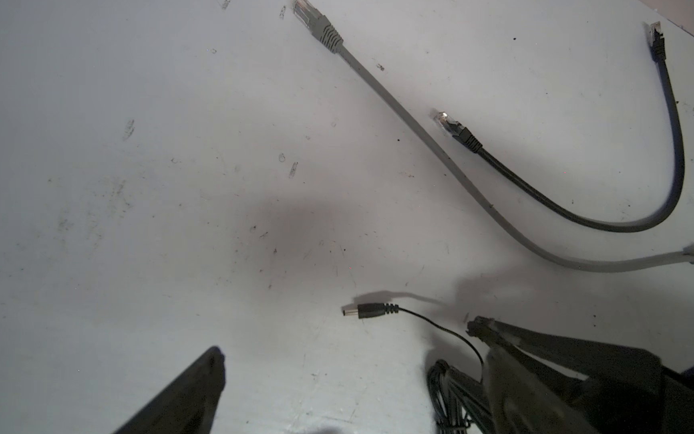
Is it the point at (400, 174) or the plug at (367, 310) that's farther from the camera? point at (400, 174)
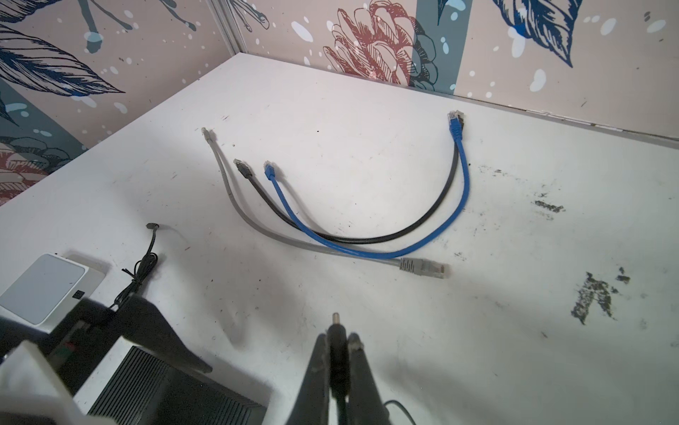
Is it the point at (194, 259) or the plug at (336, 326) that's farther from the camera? point at (194, 259)
